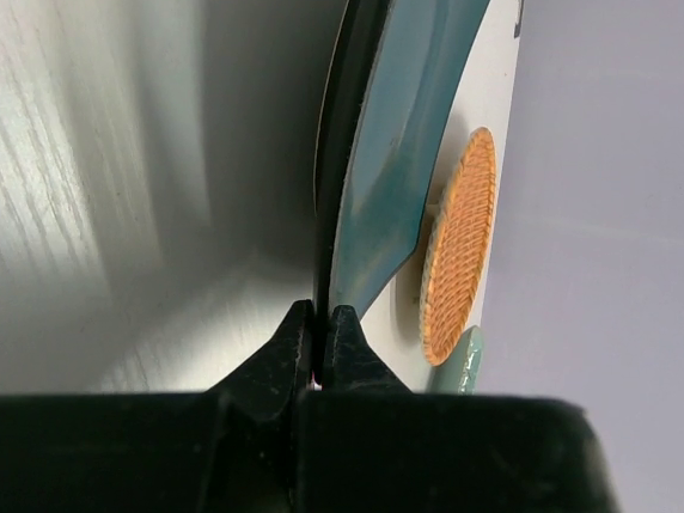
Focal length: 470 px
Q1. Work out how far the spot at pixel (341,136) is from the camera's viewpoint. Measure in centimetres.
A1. 10.8 cm from the camera.

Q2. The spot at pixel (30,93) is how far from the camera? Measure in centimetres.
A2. Roughly 8.4 cm.

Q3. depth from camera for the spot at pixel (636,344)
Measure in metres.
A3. About 0.636 m.

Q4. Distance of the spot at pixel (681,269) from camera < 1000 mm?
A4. yes

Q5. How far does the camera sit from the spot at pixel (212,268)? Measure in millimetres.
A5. Estimated at 136 mm.

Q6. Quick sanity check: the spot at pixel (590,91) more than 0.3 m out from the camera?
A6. yes

